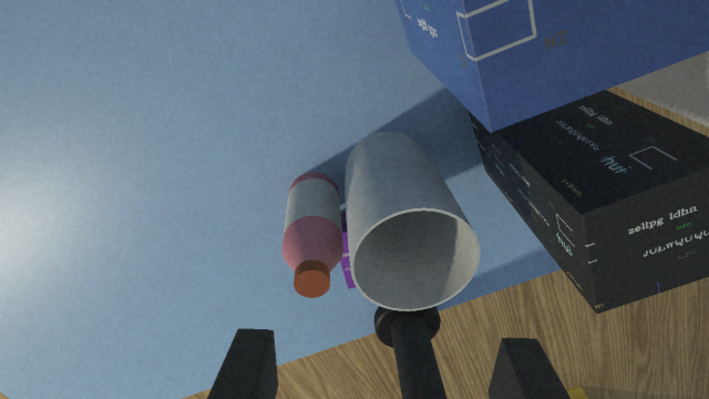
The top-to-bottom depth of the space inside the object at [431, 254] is 0.16 meters.
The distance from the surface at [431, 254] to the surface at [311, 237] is 0.11 meters.
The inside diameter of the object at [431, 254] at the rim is 0.10 meters.
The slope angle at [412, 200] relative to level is 90°.
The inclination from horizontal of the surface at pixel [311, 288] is 0°.
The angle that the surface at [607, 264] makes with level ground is 0°.
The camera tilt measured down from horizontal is 59°.
